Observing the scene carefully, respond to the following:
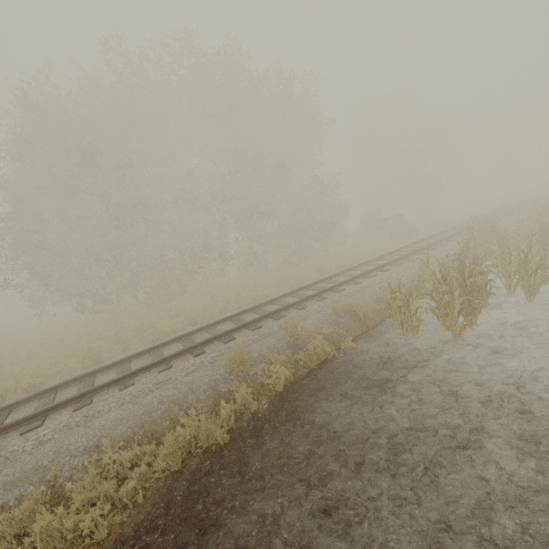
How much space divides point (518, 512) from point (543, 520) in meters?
0.21

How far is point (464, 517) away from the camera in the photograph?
3.29m

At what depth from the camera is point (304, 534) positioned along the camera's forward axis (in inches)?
138

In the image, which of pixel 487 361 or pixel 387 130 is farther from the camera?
pixel 387 130

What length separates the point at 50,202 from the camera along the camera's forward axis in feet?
53.6

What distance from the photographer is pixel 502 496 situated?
3418 mm

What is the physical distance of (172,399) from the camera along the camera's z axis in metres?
6.43

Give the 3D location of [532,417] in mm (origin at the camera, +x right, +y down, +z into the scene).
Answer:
(4130, 2289, 4398)

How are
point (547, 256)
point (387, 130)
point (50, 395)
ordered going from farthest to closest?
point (387, 130)
point (547, 256)
point (50, 395)

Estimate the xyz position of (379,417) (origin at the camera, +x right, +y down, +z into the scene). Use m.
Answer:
(1.96, 2.66, 5.12)

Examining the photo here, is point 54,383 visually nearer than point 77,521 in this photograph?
No

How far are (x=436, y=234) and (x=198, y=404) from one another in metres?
17.9

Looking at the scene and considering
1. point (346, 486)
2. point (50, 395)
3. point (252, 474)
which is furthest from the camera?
point (50, 395)

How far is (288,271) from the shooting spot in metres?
20.4

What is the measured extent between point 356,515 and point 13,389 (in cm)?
1274

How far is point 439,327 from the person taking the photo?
7906 millimetres

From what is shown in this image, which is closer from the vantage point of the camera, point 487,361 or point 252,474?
point 252,474

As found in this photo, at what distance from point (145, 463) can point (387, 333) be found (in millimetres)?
6821

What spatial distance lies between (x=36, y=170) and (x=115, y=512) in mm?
19392

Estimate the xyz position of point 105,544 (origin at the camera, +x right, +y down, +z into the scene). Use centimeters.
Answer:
(-243, 389, 396)

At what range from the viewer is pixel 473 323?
7.43 metres
